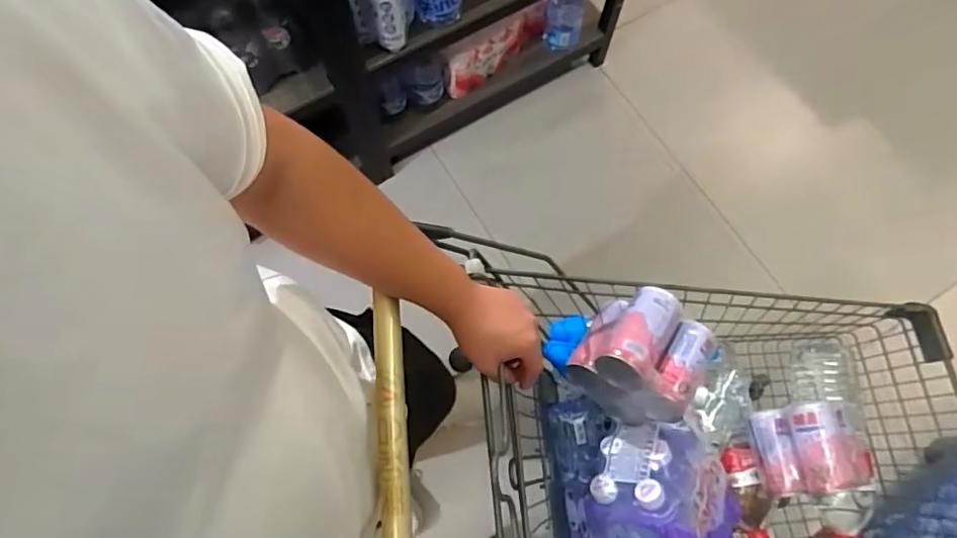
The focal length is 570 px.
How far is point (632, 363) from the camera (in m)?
0.724
